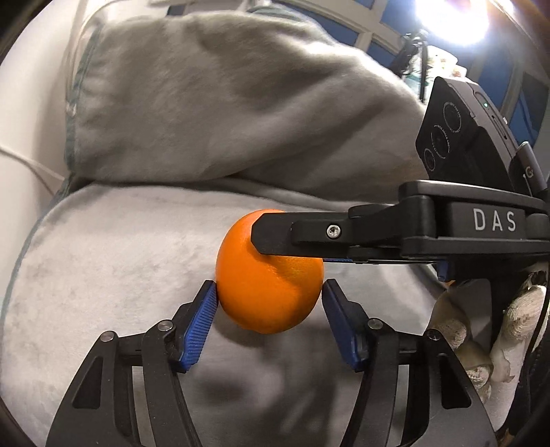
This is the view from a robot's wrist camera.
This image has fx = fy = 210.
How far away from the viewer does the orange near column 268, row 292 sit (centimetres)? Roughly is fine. 9 centimetres
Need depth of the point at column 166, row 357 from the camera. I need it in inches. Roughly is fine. 2 inches
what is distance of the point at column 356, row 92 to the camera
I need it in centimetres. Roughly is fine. 17 centimetres
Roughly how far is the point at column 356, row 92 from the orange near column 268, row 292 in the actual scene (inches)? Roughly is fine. 8 inches
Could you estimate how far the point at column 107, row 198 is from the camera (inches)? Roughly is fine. 7 inches
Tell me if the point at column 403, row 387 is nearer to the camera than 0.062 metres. No
